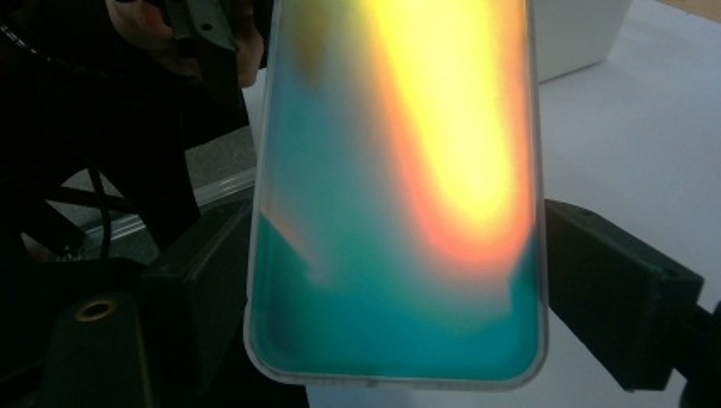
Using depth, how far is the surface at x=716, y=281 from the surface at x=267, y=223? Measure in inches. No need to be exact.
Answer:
11
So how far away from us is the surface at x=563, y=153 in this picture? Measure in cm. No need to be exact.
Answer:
31
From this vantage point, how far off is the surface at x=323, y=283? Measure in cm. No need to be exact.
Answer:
8
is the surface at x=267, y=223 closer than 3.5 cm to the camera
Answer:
no
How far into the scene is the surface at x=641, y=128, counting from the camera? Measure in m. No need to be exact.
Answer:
0.31
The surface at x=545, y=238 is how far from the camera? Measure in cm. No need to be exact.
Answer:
8
